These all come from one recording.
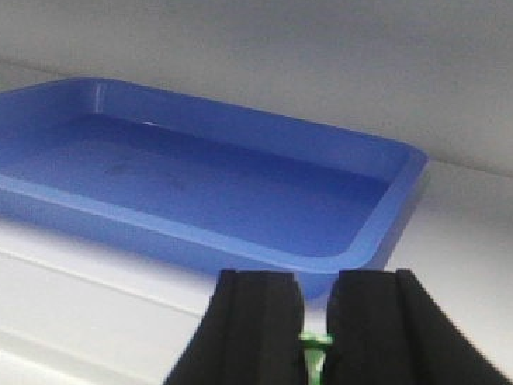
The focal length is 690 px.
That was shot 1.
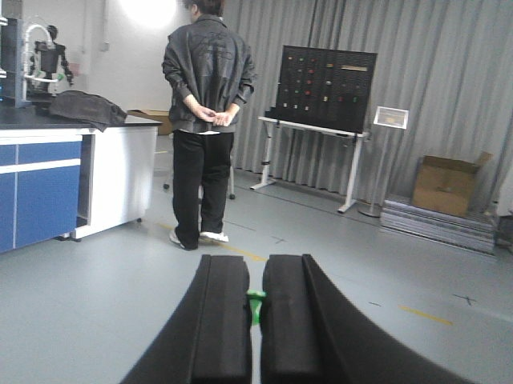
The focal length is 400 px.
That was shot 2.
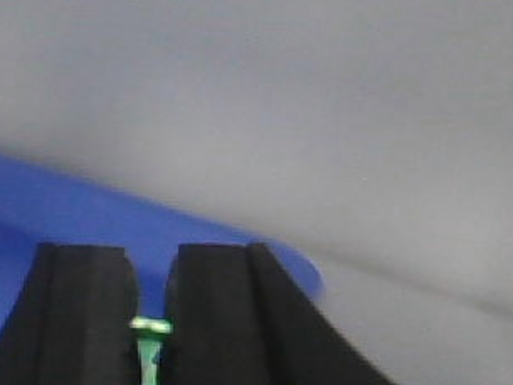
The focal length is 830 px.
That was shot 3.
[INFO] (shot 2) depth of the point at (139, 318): 175.6 cm
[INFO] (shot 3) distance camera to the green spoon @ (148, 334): 10.1 cm
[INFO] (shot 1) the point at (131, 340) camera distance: 31.9 cm
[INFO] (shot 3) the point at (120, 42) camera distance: 54.2 cm
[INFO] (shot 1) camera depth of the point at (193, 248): 35.8 cm
